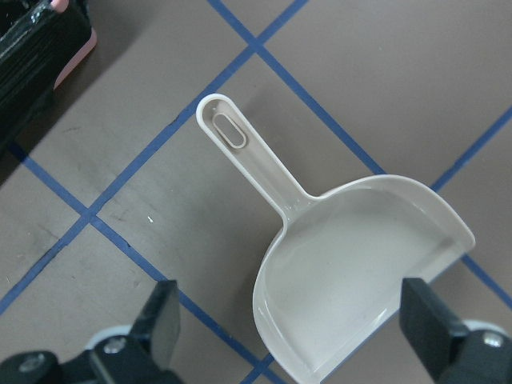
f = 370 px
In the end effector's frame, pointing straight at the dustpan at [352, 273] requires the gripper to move down.
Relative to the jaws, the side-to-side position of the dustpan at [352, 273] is 8 cm to the right.
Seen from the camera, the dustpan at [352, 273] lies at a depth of 39 cm.
